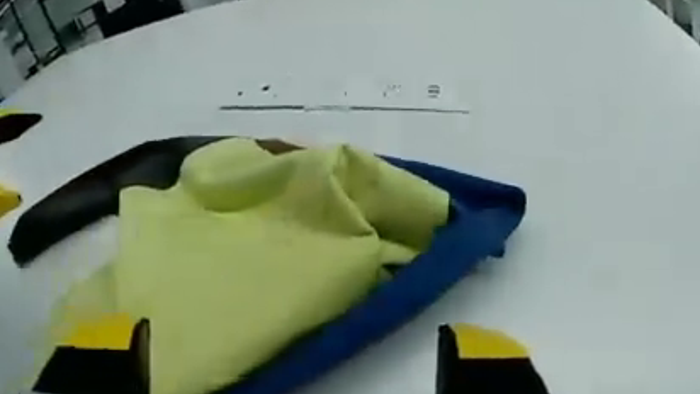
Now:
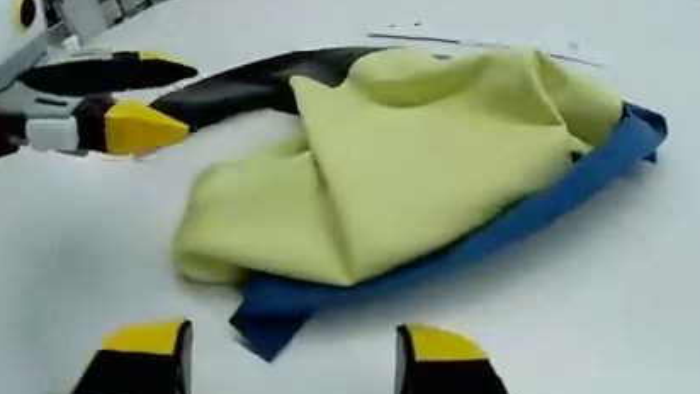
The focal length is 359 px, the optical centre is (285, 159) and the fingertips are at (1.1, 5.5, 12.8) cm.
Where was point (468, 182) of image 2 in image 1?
[265, 311]
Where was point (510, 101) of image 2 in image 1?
[317, 209]
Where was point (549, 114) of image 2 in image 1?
[356, 224]
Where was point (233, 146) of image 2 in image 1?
[86, 261]
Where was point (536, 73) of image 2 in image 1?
[338, 179]
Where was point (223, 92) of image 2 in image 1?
[78, 200]
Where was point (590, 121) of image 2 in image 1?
[408, 226]
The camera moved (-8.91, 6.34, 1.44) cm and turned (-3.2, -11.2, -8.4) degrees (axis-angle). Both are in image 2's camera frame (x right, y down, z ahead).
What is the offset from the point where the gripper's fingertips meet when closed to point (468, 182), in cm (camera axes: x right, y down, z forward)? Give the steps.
Match in image 1: (265, 311)
Lens distortion: too large to triangulate
Depth ≈ 17.2 cm
Right of the camera ≈ 9.6 cm
Down from the camera ≈ 1.2 cm
Offset = (right, down, depth) − fingertips = (9.6, 1.2, 17.2) − (1.1, 5.5, 12.8) = (8.5, -4.3, 4.4) cm
Would closing now pinch that exact spot? no
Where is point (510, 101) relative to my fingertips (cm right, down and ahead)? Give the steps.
Match in image 1: (317, 209)
Lens distortion: too large to triangulate
Depth ≈ 20.1 cm
Right of the camera ≈ 14.8 cm
Down from the camera ≈ -3.9 cm
Offset = (right, down, depth) − fingertips = (14.8, -3.9, 20.1) − (1.1, 5.5, 12.8) = (13.7, -9.4, 7.3) cm
Would closing now pinch that exact spot? no
